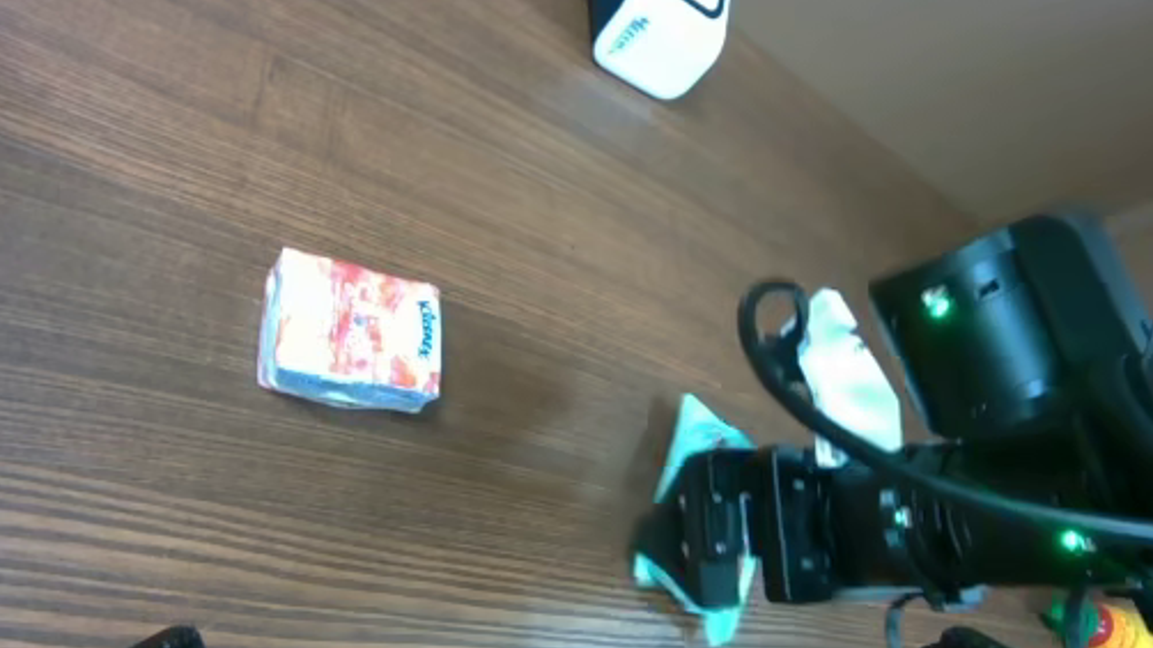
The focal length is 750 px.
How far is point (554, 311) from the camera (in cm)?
42.1
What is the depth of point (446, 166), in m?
0.41
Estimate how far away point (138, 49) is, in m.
0.32
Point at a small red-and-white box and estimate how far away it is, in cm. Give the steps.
Location: (350, 334)
Endpoints: (263, 317), (441, 353)
Apparent span = √((441 - 263)² + (353 - 317)²) = 182 px
Actual span ≈ 7.3 cm
Depth = focal length · actual span / apparent span = 750 · 7.3 / 182 = 30.1 cm
